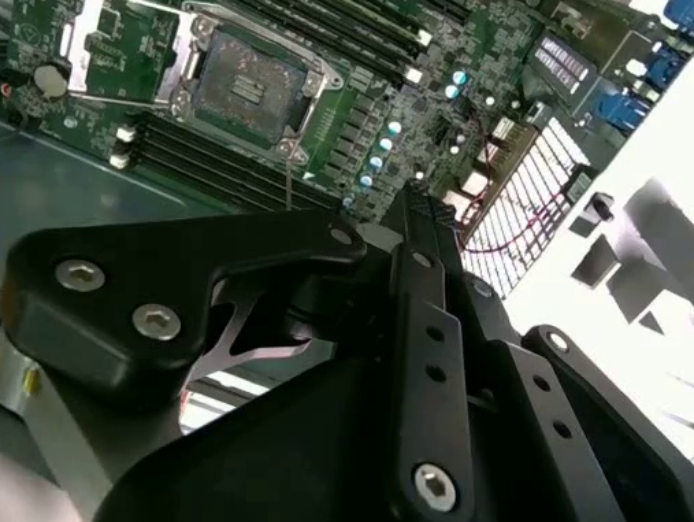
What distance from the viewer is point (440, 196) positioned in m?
0.353

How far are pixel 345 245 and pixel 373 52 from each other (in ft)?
0.797

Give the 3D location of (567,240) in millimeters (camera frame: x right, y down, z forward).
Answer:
(88, -8, 212)

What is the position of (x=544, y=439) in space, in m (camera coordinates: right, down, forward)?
(0.029, 0.026, 0.077)

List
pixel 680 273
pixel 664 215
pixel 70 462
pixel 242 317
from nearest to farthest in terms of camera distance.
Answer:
pixel 70 462, pixel 242 317, pixel 680 273, pixel 664 215

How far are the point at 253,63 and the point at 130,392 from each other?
29.5 cm

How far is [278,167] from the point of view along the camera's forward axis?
0.369 metres

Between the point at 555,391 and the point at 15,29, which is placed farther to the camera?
the point at 15,29

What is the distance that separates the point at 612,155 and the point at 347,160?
19.1 centimetres

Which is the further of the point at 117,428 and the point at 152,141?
the point at 152,141

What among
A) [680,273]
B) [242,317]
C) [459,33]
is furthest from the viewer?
[680,273]

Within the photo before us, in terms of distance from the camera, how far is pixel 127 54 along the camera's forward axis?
338 mm

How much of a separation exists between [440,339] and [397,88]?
26.5cm

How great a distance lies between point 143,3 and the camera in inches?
11.74

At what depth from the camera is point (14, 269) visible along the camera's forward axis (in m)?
0.073

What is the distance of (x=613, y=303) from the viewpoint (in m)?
0.426

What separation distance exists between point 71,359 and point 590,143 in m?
0.230

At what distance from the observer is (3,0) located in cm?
34.2

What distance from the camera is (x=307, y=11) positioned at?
31.3 cm

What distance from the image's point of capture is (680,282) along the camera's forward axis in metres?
0.333

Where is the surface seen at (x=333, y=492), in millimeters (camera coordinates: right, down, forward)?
(-2, 28, 65)

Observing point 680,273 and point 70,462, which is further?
point 680,273

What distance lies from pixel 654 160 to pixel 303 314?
0.154 m
